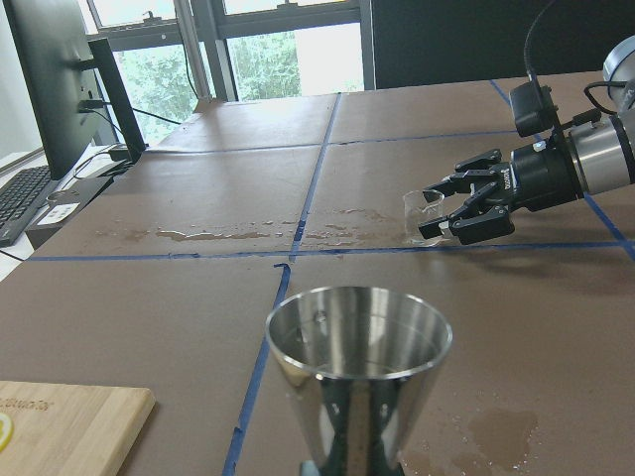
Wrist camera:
Which of the two, the spot at (305, 154) or the spot at (575, 125), is further from the camera?
the spot at (305, 154)
How much more remote from the camera is the spot at (453, 231) than the spot at (430, 448)?
167mm
Farther one, the spot at (123, 346) or the spot at (159, 448)?
the spot at (123, 346)
Using depth, how far is the spot at (127, 413) from the spot at (123, 346)?
113mm
How far does the spot at (305, 154) sit from the spot at (453, 231)?
462mm
Please estimate how far the spot at (159, 448) lies from the spot at (575, 125).
501mm
